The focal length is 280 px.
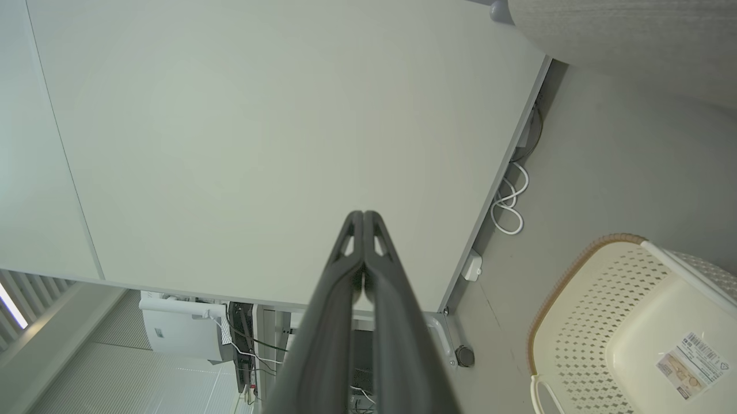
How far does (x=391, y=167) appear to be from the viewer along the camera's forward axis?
2.428 ft

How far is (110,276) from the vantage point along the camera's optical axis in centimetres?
89.4

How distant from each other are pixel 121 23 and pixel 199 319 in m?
1.12

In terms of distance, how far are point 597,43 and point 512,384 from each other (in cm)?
77.7

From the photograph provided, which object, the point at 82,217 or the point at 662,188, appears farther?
the point at 82,217

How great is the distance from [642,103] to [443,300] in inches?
30.47

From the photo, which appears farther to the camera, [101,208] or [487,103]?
[101,208]

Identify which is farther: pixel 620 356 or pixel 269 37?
pixel 269 37

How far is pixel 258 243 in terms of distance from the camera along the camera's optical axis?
848 mm

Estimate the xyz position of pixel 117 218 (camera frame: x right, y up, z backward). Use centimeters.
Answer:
(-72.0, -3.7, -79.0)

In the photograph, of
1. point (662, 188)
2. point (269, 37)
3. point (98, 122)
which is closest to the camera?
point (662, 188)

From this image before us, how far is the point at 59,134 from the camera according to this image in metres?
0.67

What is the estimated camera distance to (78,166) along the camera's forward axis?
71.2 cm

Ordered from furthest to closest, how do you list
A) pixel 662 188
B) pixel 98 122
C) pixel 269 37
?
pixel 98 122 > pixel 269 37 > pixel 662 188

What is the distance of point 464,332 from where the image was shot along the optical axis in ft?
3.19

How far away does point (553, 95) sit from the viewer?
69.4cm

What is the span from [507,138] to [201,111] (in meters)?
0.76

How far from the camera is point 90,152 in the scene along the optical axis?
2.280ft

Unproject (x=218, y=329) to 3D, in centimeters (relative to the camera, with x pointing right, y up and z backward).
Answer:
(-65.3, -54.9, -122.8)

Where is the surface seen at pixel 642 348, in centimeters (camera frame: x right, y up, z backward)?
(42.8, -22.3, -40.9)

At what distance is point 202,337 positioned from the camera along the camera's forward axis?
4.127 feet

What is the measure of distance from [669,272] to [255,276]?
96.4 centimetres

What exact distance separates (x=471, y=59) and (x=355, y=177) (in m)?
0.39
